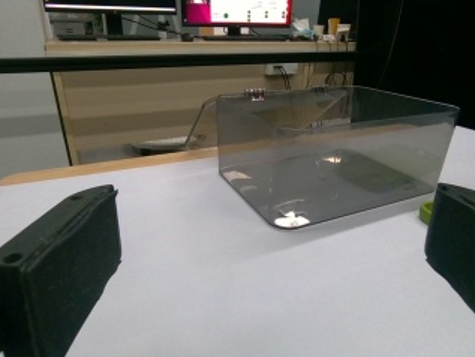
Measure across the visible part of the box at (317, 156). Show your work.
Physical size ≈ 25.4 cm
Edges: (220, 161), (446, 151)
Size in pixels = √((446 - 220)² + (161 - 151)²) = 226 px
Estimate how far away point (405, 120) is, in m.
0.309
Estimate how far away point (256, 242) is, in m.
0.290
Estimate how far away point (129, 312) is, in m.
0.217
